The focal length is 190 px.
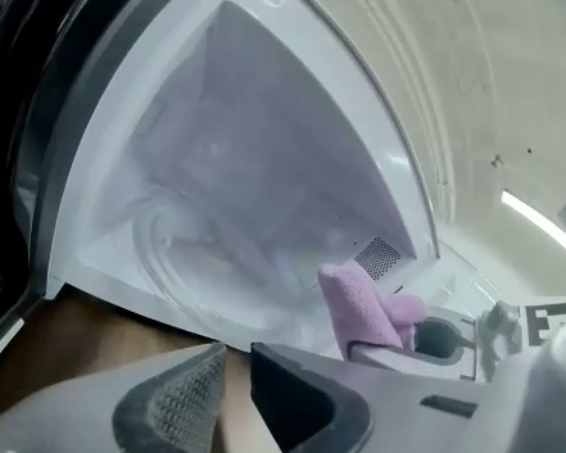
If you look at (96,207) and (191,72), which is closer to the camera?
(96,207)

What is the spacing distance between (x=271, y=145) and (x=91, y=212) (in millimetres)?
310

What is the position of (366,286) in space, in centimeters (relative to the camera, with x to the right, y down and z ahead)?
(5.8, 4.0, 12.9)

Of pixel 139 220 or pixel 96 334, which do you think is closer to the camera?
pixel 96 334

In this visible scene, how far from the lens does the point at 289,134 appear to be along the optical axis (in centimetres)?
28.5

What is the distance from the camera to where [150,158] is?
0.830 feet

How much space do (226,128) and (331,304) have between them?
1.038 ft

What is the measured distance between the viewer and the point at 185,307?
0.141m

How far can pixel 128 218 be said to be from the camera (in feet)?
0.545

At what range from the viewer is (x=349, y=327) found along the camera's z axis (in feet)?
0.448

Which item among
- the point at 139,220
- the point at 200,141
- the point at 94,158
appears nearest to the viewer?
the point at 94,158

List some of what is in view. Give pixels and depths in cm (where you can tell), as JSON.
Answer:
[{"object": "glass turntable plate", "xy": [191, 258]}, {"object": "cloth", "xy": [357, 306], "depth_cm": 12.5}]

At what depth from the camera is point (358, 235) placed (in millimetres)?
293

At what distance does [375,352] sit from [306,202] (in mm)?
321

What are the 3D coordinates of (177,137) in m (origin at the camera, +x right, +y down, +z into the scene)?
(-0.170, -0.157, 0.287)

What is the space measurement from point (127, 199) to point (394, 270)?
0.343 metres

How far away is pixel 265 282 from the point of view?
303 millimetres

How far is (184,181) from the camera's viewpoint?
0.333 meters
